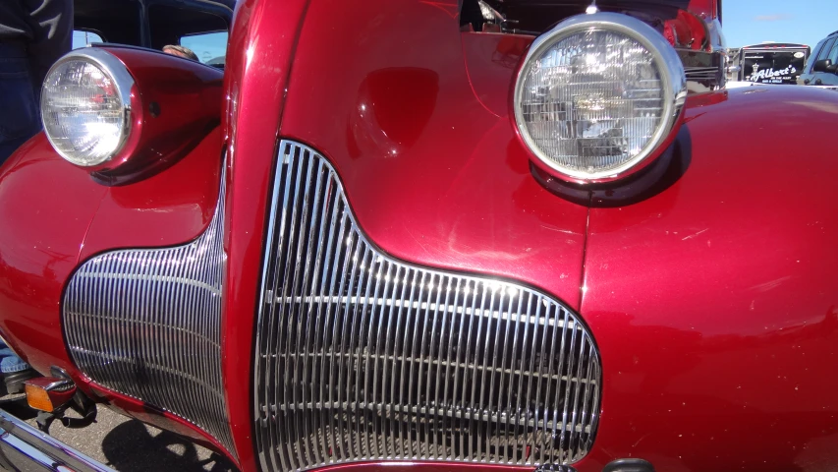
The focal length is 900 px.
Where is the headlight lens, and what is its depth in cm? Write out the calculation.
Pixel: (597, 95)
Opposite edges: (532, 150), (664, 40)
Apparent span = √((664 - 532)² + (150 - 40)²) = 172 px
Physical span ≈ 19.4 cm
Distance = focal length · physical span / apparent span = 900 · 19.4 / 172 = 101.5 cm
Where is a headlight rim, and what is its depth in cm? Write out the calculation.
Pixel: (668, 87)
Opposite edges: (532, 153), (668, 43)
Apparent span = √((668 - 532)² + (153 - 43)²) = 175 px
Physical span ≈ 19.3 cm
Distance = focal length · physical span / apparent span = 900 · 19.3 / 175 = 99.3 cm
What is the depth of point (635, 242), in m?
1.010
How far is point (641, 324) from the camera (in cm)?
98.6
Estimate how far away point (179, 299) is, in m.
1.180
